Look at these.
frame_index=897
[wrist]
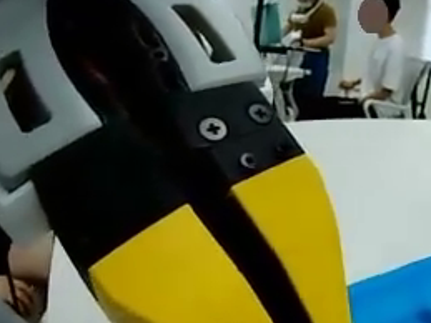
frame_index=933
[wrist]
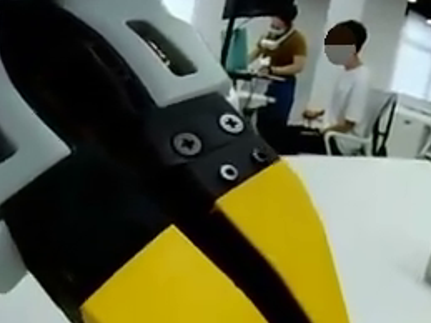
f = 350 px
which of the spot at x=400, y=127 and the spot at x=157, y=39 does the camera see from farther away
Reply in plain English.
It's the spot at x=400, y=127.
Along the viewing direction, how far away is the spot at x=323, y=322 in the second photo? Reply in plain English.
Roughly 5.7 cm.
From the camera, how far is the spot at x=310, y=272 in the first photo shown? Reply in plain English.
Approximately 6.1 cm.
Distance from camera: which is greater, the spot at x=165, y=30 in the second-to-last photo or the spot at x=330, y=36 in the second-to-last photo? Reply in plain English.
the spot at x=330, y=36 in the second-to-last photo
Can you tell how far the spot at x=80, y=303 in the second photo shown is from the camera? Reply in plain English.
I'd say 4.7 cm.
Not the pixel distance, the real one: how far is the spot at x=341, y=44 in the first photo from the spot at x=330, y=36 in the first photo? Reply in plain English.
approx 173.7 cm
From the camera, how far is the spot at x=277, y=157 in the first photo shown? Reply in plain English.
7.2 cm, roughly.
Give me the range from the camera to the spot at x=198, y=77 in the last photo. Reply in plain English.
Roughly 8.4 cm.
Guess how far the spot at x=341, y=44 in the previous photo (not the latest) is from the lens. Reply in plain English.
Maybe 395.1 cm.
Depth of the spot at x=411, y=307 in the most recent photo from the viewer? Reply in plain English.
Around 30.4 cm.
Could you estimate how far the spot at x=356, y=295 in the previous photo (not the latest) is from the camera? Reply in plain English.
The spot at x=356, y=295 in the previous photo (not the latest) sits about 18.7 cm away.
